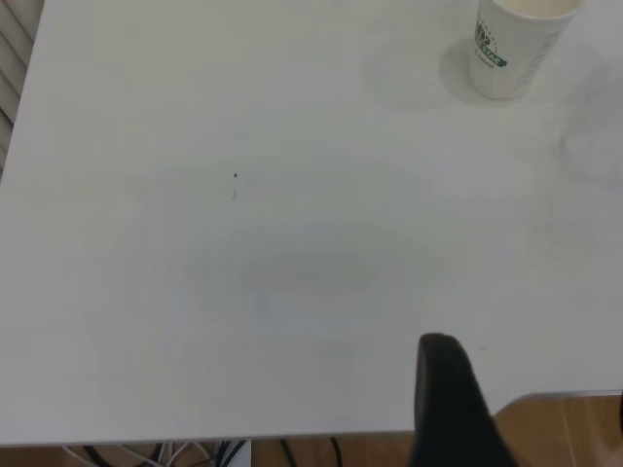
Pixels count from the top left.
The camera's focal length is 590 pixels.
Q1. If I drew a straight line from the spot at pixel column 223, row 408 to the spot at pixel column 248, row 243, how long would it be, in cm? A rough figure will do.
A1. 14

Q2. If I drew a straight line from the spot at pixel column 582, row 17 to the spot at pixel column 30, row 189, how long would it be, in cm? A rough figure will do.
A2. 58

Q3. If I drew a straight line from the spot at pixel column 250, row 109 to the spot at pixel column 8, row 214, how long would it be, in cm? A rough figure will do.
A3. 24

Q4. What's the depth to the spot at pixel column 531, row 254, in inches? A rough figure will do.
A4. 20

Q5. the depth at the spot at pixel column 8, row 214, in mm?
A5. 548

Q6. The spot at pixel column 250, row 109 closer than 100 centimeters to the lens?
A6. Yes

